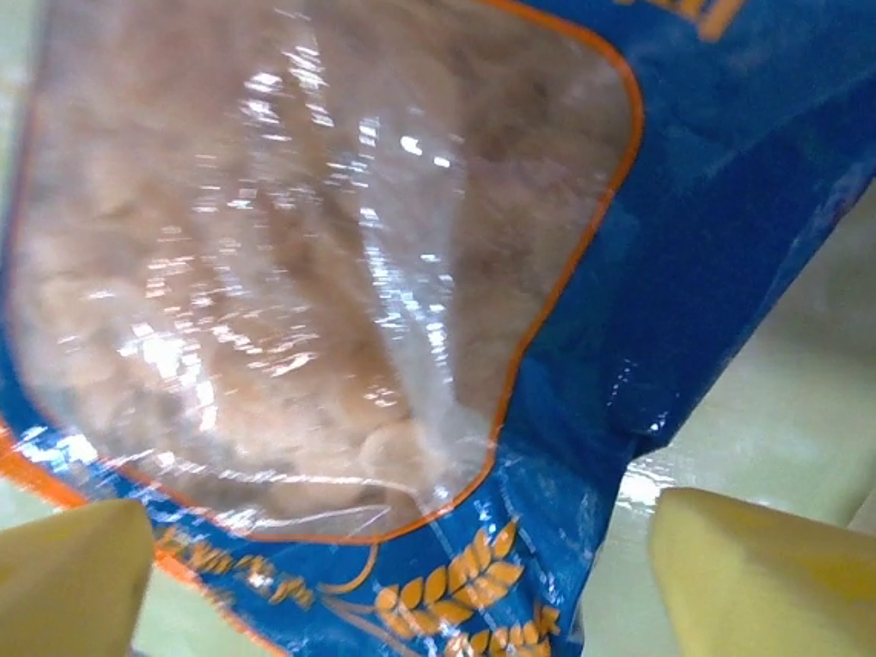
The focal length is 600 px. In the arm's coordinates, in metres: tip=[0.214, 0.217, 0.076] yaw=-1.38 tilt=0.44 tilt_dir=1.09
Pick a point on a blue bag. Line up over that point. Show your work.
Blue bag: pixel (708, 151)
Spot straight below the gripper: (435, 469)
Gap right in the image: about 0.041 m
Gap up in the image: about 0.055 m
Image right, in the arm's axes = (cos(yaw), sin(yaw)) = (cos(-1.38), sin(-1.38)) = (0.190, -0.982)
Image up, in the arm's axes = (-sin(yaw), cos(yaw)) = (0.982, 0.190)
Move = gap right * image right + gap up * image up = 0.041 * (0.190, -0.982) + 0.055 * (0.982, 0.190) = (0.062, -0.030) m
Target = tip + move = (0.214, 0.217) + (0.062, -0.030) = (0.276, 0.187) m
Length of the move = sqrt(0.062^2 + (-0.030)^2) = 0.069 m
Lined up already (within 0.02 m)? 0.069 >= 0.02, so no
